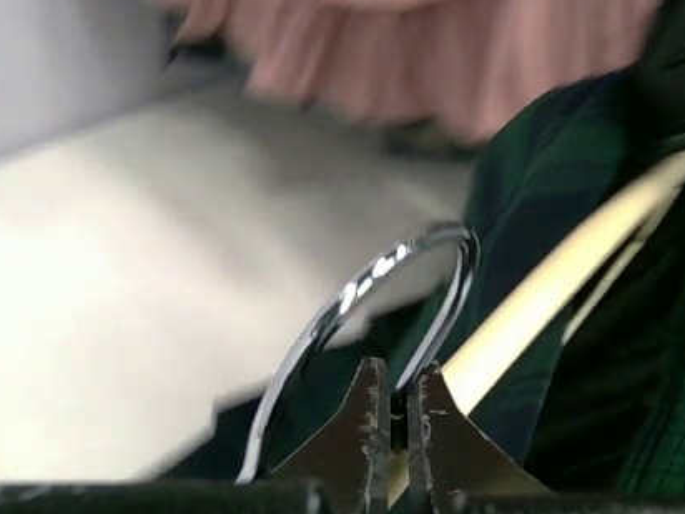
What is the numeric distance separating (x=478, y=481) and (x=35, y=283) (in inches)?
21.56

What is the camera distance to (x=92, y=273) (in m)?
0.56

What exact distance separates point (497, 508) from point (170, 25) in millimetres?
713

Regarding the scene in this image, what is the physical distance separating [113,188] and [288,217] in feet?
0.56

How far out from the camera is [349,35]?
19.01 inches

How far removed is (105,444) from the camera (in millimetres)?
445

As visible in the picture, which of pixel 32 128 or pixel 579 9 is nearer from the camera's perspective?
pixel 579 9

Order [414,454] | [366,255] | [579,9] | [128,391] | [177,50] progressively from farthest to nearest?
1. [177,50]
2. [366,255]
3. [128,391]
4. [579,9]
5. [414,454]

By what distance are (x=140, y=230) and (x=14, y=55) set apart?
0.20m

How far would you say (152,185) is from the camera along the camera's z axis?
0.65 m

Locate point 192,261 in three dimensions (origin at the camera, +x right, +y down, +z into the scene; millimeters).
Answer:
(-128, 4, 575)

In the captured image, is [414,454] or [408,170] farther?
[408,170]

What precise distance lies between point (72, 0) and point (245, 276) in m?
0.31

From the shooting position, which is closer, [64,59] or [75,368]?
[75,368]

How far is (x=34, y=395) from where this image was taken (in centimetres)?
47.6

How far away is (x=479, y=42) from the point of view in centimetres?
41.4

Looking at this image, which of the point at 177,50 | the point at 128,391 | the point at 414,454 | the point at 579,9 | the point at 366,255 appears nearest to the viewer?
the point at 414,454

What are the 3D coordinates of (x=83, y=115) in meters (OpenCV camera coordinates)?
(-0.266, -0.146, 0.712)

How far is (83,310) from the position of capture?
0.54 metres

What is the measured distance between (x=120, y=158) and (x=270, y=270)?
8.75 inches

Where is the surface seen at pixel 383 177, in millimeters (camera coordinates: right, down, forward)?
(42, -81, 662)

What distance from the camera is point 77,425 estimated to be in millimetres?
458

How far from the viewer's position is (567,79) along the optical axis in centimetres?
36.2
